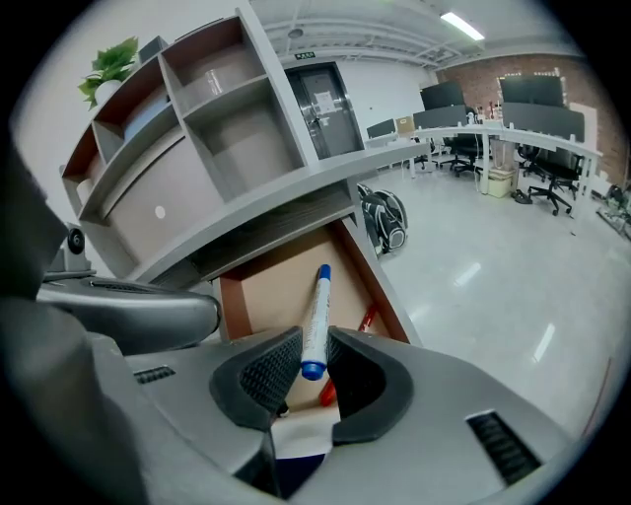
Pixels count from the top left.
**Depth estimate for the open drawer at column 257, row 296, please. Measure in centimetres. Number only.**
20.7

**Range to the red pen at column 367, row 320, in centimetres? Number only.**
17.3

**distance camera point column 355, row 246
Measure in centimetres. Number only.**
17.0

